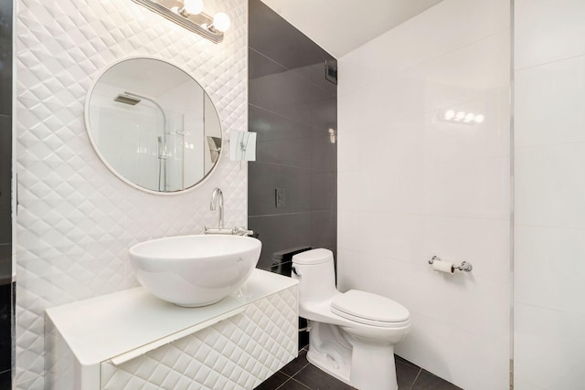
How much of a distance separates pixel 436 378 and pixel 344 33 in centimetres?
236

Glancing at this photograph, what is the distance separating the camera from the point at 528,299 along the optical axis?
1152 millimetres

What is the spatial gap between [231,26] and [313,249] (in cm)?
150

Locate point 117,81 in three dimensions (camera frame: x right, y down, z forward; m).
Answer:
(-0.70, -0.45, 0.99)

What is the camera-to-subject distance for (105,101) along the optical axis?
0.96 metres

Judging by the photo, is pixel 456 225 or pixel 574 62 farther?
pixel 456 225

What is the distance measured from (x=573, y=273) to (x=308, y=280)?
1222 mm

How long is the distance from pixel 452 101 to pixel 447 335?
4.55 ft

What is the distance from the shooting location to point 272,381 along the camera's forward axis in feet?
4.83

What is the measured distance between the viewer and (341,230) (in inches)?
82.4

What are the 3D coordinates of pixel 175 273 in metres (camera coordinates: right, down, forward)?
(-0.34, 0.23, 0.72)

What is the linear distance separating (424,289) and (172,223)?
1524 mm

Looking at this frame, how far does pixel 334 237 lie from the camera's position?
2092 mm

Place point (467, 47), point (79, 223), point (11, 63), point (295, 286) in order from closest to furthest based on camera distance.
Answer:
1. point (11, 63)
2. point (79, 223)
3. point (295, 286)
4. point (467, 47)

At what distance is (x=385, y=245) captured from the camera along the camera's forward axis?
1.79 metres

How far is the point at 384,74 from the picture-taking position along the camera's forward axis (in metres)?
1.81

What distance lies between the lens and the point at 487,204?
4.39 feet

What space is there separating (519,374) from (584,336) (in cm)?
33

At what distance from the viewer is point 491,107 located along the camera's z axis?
4.36 feet

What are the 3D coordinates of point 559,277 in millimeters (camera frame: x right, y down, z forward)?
(1145, 352, 1072)

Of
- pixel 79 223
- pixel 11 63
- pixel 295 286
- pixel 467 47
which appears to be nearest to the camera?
pixel 11 63

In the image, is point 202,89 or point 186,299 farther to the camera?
point 202,89

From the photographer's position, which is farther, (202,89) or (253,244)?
(202,89)
